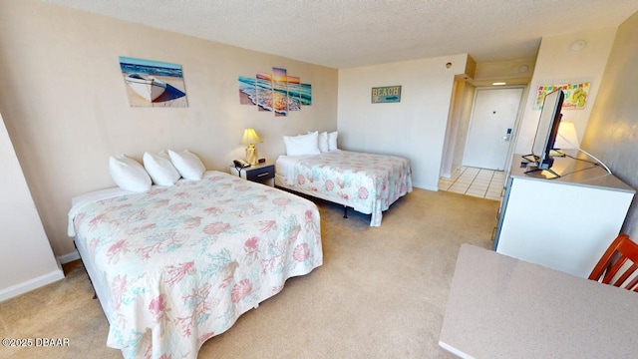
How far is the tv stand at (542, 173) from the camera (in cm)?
192.9
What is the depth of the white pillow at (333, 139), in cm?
449.2
